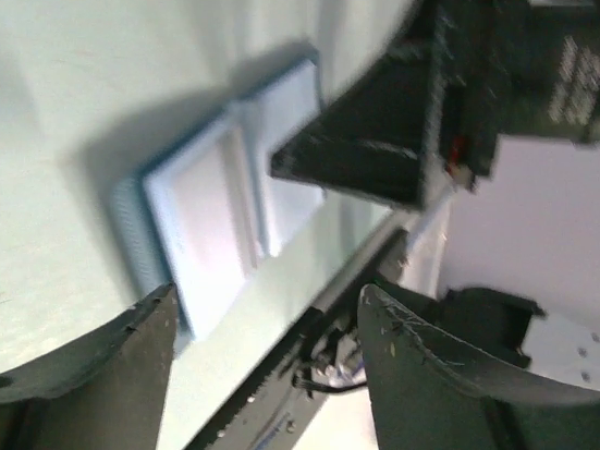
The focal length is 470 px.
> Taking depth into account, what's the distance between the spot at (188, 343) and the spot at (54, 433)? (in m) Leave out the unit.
0.189
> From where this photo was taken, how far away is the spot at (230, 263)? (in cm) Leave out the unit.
24.4
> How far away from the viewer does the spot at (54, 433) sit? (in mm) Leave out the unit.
64
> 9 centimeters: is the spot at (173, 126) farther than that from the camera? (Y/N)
Y
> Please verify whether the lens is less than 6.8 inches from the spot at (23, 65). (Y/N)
Y
